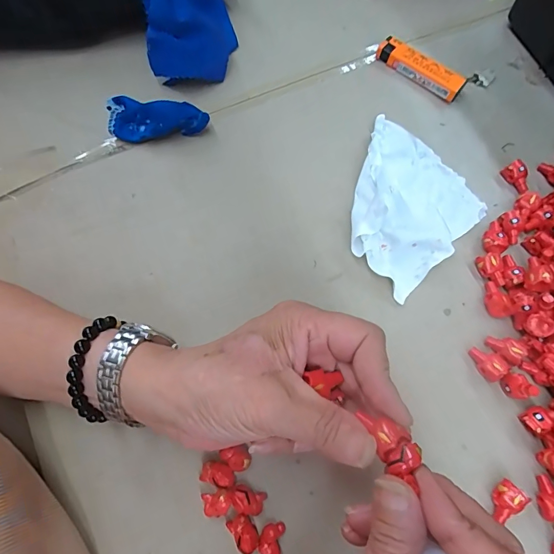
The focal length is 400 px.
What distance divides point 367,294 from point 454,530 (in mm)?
163

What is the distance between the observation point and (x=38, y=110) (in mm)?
338

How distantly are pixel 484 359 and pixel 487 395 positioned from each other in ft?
0.080

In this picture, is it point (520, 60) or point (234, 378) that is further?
point (520, 60)

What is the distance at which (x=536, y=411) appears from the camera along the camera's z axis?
25.9cm

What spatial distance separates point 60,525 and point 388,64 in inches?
16.53

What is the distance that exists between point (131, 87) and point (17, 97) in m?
0.099

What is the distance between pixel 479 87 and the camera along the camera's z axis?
0.359 meters

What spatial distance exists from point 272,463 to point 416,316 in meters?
0.141

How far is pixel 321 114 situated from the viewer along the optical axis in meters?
0.336

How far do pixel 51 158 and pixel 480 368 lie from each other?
36.2cm

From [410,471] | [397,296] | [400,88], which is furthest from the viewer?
[400,88]

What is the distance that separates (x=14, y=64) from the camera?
14.21 inches

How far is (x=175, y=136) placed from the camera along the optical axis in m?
0.328

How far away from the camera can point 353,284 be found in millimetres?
295

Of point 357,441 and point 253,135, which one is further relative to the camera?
point 253,135

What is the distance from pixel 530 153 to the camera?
0.340 m

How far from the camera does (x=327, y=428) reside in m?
0.182

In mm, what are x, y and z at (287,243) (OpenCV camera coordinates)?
(8, -25, 300)

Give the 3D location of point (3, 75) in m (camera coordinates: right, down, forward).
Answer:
(-0.243, -0.180, 0.355)

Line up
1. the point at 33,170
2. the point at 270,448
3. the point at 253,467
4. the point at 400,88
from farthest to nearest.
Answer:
the point at 400,88 → the point at 33,170 → the point at 253,467 → the point at 270,448

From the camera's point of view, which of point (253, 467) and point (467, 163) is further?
point (467, 163)

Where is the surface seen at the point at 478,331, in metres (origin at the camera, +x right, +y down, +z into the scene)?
(0.145, 0.039, 0.287)
